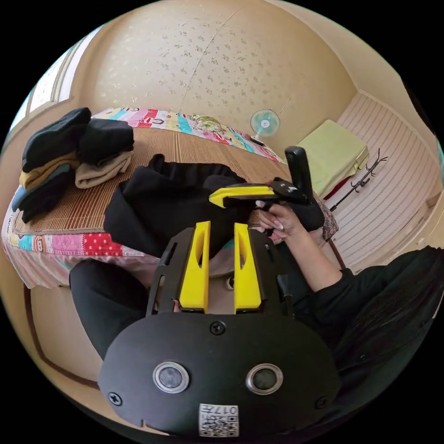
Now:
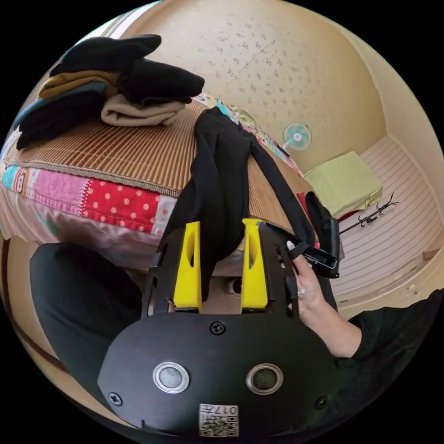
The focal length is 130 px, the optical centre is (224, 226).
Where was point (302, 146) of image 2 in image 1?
[272, 131]
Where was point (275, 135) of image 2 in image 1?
[245, 128]
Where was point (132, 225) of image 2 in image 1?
[111, 253]
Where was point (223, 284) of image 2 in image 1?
[222, 282]
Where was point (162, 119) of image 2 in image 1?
[118, 170]
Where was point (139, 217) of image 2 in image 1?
[113, 248]
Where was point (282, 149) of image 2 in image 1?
[255, 140]
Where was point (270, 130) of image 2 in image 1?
[239, 125]
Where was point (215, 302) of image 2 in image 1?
[216, 301]
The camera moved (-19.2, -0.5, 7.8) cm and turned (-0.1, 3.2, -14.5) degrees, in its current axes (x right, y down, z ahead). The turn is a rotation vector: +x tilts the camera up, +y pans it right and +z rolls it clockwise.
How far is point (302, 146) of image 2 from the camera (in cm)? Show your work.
In image 1: (272, 131)
Lens distortion: too large to triangulate
Estimated depth ≈ 146.9 cm
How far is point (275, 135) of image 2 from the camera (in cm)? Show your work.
In image 1: (245, 128)
Lens distortion: too large to triangulate
Estimated depth ≈ 170.7 cm
